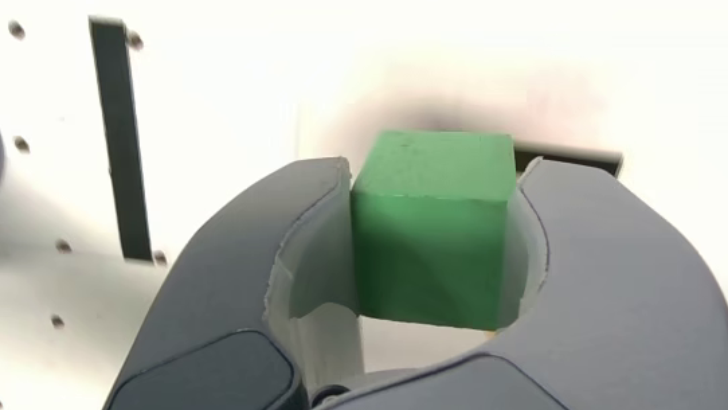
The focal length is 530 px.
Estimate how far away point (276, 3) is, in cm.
25.8
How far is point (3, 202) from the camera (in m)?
0.33
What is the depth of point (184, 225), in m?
0.32
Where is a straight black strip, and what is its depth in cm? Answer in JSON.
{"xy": [108, 32], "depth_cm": 27.1}
